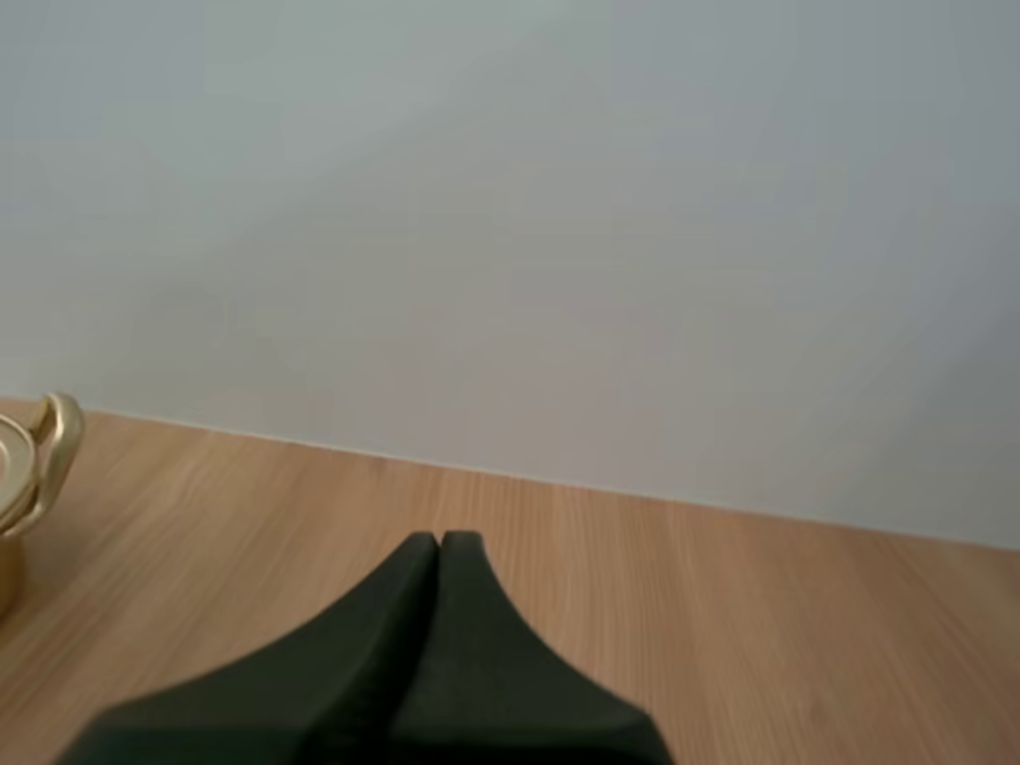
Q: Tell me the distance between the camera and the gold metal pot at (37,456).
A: About 306 millimeters.
